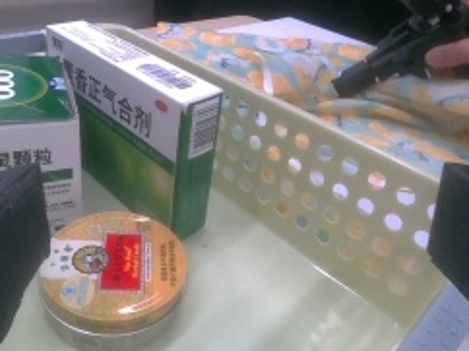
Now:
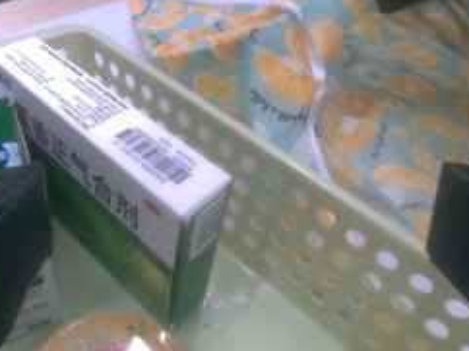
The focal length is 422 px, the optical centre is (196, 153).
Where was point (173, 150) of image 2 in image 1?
[180, 75]
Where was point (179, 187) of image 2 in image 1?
[182, 90]
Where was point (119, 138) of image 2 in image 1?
[140, 67]
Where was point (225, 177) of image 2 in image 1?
[219, 90]
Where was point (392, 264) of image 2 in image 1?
[354, 168]
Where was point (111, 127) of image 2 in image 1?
[135, 62]
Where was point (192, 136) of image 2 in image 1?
hidden
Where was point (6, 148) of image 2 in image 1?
[56, 80]
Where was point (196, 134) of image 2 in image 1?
hidden
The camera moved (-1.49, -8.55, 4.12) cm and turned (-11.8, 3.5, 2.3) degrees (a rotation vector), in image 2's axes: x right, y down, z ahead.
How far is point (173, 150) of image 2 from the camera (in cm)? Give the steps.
In image 1: (180, 75)
Lens distortion: small
With the camera's turn undone = (180, 75) rotated by (11.8, -3.5, -2.3) degrees = (147, -19)
Parallax in y = -19 − 150 = -169 px
Pixels from centre = -19 − 153 = -172 px
Depth = (focal length × move down − pixels from centre × move ahead) / parallax = (422 × (-8.55) − (-172) × 4.12) / (-169) = (-3608.1 − (-708.64)) / (-169) = -2899.46 / (-169) = 17.2 cm
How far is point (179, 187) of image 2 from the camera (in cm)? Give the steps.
In image 1: (182, 90)
Lens distortion: small
With the camera's turn undone = (182, 90) rotated by (11.8, -3.5, -2.3) degrees = (150, -2)
Parallax in y = -2 − 187 = -189 px
Pixels from centre = -2 − 153 = -155 px
Depth = (focal length × move down − pixels from centre × move ahead) / parallax = (422 × (-8.55) − (-155) × 4.12) / (-189) = (-3608.1 − (-638.6)) / (-189) = -2969.5 / (-189) = 15.7 cm
